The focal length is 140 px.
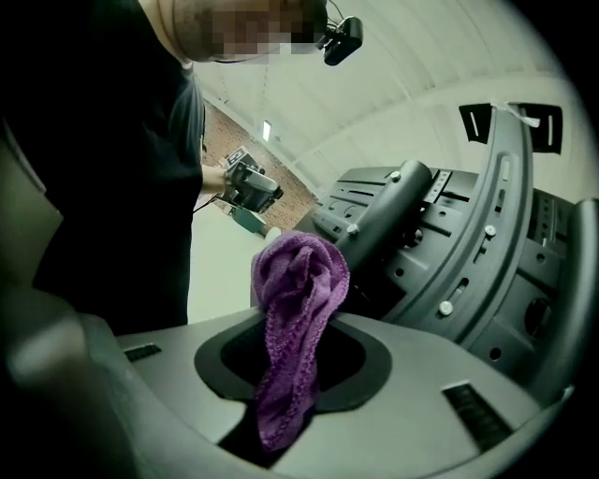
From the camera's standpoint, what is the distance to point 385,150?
61.92 inches

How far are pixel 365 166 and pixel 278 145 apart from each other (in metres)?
2.716

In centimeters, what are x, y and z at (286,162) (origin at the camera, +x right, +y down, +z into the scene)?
(-32.3, -230.6, 400.9)

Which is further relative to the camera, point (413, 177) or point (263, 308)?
point (413, 177)

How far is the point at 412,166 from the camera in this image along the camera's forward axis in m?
0.142

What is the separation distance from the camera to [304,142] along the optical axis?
9.511ft

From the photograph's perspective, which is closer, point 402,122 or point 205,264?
point 402,122

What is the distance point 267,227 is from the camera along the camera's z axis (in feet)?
15.288

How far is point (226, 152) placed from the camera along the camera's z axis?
11.351 feet

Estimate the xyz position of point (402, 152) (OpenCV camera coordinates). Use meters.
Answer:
(1.329, -1.072, 1.382)

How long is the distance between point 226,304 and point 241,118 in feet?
14.714

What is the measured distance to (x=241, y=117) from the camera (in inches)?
125.28

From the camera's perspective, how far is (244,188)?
33.8cm

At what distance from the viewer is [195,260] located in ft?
5.144

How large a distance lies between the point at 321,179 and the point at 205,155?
3499 millimetres

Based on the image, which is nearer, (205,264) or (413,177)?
(413,177)

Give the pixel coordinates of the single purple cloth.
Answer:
(297,281)

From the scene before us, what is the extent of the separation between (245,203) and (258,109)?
376.5cm
